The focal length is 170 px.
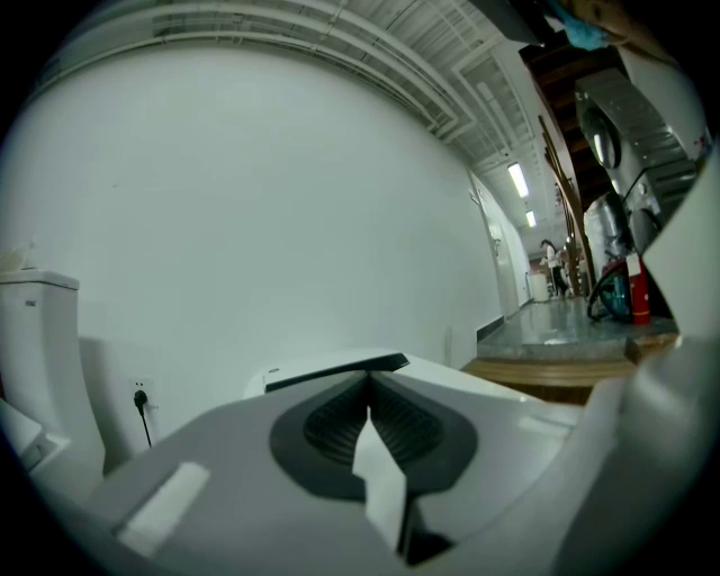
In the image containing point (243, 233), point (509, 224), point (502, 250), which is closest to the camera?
point (243, 233)

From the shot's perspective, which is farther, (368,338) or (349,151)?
(349,151)

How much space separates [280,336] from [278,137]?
0.754 m

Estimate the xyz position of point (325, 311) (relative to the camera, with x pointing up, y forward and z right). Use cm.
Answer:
(-7.4, 52.0, -12.0)

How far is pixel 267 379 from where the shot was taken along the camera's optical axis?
9.87 inches

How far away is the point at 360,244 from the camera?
0.641 meters

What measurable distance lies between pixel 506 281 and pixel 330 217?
97.22 inches

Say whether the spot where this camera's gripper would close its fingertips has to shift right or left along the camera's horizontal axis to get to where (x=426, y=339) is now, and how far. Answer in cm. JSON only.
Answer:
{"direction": "right", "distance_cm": 29.4}

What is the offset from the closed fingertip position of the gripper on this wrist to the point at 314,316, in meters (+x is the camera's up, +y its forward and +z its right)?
(-0.035, 0.387, -0.158)

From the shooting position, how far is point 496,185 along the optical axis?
2656 millimetres

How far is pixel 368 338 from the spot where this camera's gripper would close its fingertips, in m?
0.498

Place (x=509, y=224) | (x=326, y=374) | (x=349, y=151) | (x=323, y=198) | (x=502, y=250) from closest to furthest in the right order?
(x=326, y=374) < (x=323, y=198) < (x=349, y=151) < (x=502, y=250) < (x=509, y=224)

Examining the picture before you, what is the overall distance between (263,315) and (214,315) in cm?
13.1

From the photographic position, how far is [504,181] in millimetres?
2520

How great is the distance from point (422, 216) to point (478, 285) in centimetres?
80.5

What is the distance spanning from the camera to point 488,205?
6.953ft

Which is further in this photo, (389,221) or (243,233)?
(389,221)

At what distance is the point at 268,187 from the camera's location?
0.471 meters

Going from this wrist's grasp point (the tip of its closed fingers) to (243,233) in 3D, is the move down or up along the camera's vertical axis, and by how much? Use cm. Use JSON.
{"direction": "up", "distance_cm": 20.9}

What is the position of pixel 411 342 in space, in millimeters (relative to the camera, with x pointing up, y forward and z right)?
(-241, 709, 205)

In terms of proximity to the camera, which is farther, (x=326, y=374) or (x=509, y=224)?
(x=509, y=224)

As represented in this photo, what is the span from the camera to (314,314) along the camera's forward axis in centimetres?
49.9

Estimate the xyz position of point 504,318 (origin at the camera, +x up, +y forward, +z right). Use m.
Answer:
(-0.371, 1.655, 1.652)

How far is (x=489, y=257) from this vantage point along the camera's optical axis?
161.2cm

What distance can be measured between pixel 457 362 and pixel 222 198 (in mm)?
1336

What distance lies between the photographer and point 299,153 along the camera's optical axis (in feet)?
1.811

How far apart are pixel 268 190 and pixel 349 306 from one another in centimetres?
47.6
